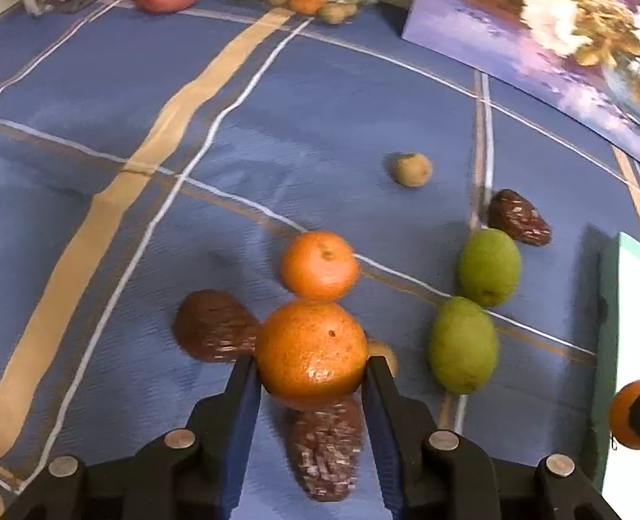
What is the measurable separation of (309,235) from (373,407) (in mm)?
117

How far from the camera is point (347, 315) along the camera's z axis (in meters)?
0.12

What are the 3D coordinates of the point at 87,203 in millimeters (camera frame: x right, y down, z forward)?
(-146, -36, 214)

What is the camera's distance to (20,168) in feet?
0.71

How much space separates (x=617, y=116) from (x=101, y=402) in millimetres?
560

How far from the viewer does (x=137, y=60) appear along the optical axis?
29.1cm

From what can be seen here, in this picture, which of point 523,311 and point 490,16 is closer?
point 523,311

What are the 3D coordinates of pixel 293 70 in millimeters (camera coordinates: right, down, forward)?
(-21, -162, 308)

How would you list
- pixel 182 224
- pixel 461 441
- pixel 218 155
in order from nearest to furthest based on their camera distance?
pixel 461 441, pixel 182 224, pixel 218 155

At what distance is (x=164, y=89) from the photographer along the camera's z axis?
27.5cm

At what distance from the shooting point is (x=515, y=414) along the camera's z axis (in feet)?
0.65

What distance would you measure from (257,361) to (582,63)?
1.497 ft

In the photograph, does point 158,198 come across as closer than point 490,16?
Yes

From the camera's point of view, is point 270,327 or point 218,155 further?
point 218,155

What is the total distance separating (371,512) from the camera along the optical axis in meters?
0.16

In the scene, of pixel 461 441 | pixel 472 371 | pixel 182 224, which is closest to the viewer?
pixel 461 441

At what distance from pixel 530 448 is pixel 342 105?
278 mm

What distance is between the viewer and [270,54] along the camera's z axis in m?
0.32

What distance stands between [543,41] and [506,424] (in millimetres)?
383

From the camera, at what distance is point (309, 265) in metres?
0.19

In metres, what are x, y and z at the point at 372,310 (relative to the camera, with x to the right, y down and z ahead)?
(0.029, 0.028, 0.215)

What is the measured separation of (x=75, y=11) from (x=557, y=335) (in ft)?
1.92

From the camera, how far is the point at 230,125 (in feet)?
0.86
